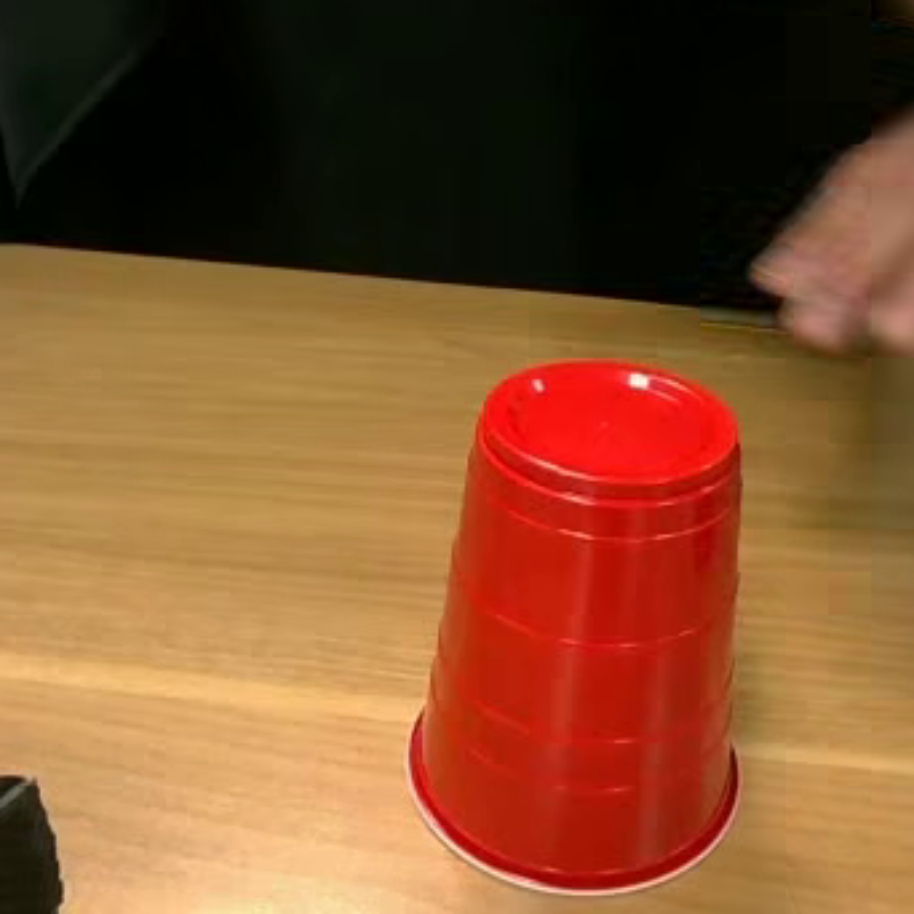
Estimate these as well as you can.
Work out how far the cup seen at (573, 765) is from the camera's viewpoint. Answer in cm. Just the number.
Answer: 23.8
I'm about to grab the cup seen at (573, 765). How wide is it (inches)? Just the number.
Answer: 2.7
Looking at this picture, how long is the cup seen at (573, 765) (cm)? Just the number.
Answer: 13.2
